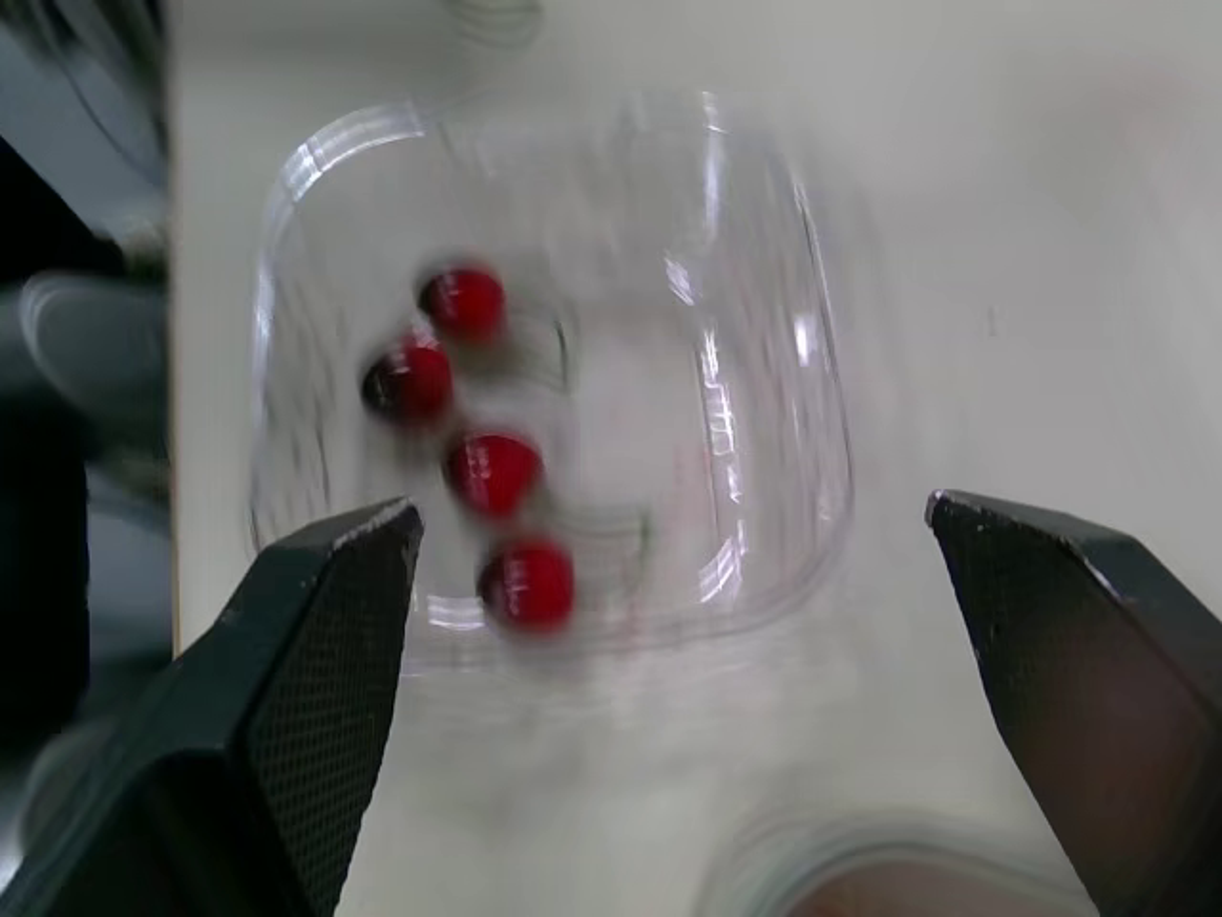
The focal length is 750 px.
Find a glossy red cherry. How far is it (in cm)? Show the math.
Position in the image: (527, 587)
Endpoints: (478, 585), (573, 585)
Size in pixels = 573 - 478 = 95 px
Real size: about 2.9 cm
Distance = focal length * real size / size in pixels = 750 * 2.9 / 95 = 22.9 cm
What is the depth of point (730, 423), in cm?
26.1
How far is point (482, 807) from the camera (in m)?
0.218
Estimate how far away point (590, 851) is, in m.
0.215
